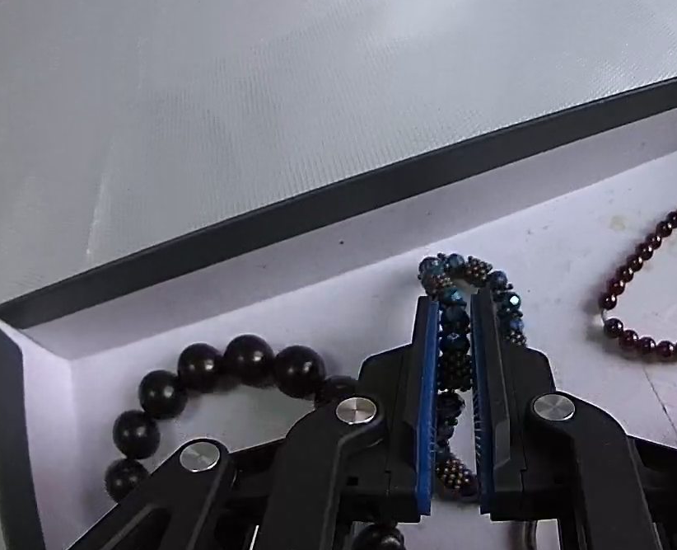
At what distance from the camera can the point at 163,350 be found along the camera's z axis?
0.15 meters

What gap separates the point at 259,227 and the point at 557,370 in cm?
8.9

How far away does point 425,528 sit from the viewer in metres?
0.12

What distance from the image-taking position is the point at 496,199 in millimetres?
145

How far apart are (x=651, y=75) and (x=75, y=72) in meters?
0.29

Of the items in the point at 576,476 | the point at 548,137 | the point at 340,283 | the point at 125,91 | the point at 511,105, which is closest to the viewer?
the point at 576,476

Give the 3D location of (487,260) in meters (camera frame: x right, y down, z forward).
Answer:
(0.045, -0.004, 0.149)

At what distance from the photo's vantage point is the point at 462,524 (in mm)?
119

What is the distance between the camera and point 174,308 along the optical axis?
0.482 ft

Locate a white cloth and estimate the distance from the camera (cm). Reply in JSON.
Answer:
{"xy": [293, 13], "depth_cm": 22.8}

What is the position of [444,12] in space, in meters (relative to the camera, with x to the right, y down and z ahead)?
(0.046, -0.122, 0.211)

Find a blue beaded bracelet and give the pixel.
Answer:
(458, 273)

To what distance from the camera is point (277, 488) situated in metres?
0.07

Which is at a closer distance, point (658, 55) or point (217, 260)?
point (217, 260)

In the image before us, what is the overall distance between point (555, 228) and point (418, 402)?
9.1 centimetres

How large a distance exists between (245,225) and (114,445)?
85mm

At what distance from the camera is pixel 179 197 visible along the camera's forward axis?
0.611 feet

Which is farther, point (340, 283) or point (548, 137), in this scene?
point (340, 283)

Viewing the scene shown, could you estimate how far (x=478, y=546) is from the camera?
11.6 cm

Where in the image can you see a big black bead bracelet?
[211, 384]
